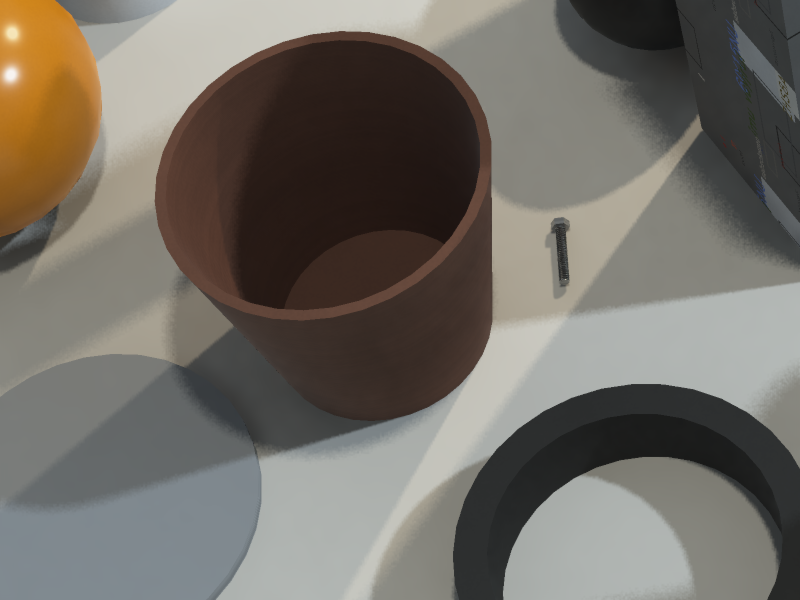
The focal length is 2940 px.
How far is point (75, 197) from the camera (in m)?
0.876
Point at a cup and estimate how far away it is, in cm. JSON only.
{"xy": [340, 217], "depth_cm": 83.7}
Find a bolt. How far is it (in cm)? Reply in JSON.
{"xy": [561, 244], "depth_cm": 82.8}
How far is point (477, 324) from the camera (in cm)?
79.9
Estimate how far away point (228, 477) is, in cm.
81.0
